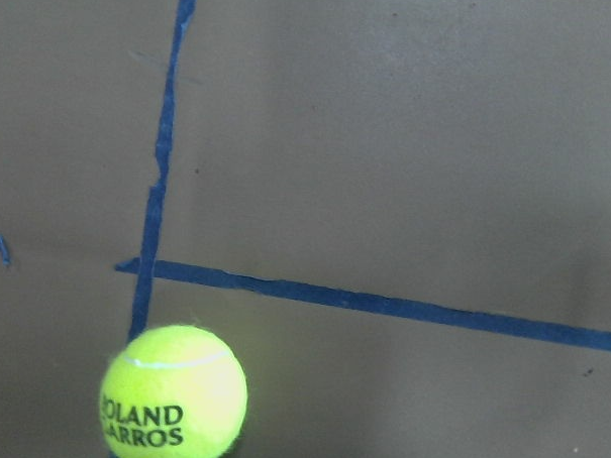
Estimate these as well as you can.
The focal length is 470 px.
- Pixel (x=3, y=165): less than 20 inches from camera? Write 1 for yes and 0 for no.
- 1
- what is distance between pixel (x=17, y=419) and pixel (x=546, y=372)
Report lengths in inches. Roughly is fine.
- 12 inches.
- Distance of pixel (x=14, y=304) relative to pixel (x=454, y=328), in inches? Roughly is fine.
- 10 inches.
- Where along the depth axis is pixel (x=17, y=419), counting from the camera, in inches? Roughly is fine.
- 11 inches.
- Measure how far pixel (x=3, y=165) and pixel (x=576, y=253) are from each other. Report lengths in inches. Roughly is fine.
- 13 inches.
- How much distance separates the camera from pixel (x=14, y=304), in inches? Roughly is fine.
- 11 inches.
